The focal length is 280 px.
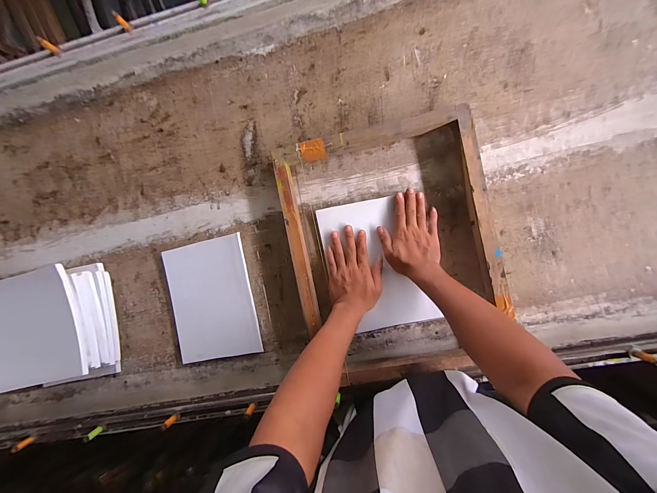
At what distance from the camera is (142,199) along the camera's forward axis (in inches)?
26.32

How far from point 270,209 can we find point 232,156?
0.153 m

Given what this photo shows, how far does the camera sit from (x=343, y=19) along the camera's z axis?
599 mm

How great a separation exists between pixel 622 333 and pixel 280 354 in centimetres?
67.9

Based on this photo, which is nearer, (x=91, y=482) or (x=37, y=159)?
(x=37, y=159)

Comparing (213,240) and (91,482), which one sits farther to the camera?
(91,482)

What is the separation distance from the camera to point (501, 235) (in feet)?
1.873

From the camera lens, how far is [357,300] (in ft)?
1.837

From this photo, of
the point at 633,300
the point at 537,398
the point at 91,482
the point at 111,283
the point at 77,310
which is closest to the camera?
the point at 537,398

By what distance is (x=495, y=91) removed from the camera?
56.5cm

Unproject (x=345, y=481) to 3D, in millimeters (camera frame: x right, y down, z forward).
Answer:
(18, 258, 307)

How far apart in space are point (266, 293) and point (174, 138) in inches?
16.68

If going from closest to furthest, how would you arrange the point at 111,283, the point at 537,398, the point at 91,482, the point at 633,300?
the point at 537,398 < the point at 633,300 < the point at 111,283 < the point at 91,482

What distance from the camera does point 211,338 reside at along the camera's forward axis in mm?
634

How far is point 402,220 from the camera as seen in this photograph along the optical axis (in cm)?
57.1

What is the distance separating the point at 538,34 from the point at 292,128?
0.526 meters

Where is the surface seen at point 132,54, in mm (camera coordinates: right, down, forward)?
(-463, -455, 659)

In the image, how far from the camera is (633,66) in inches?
20.72

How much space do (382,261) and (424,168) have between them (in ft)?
0.709

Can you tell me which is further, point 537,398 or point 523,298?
point 523,298

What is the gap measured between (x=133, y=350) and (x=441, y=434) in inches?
27.09

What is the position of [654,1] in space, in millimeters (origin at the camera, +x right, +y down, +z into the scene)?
(602, -452, 516)

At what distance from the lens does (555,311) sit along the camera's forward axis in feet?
1.805
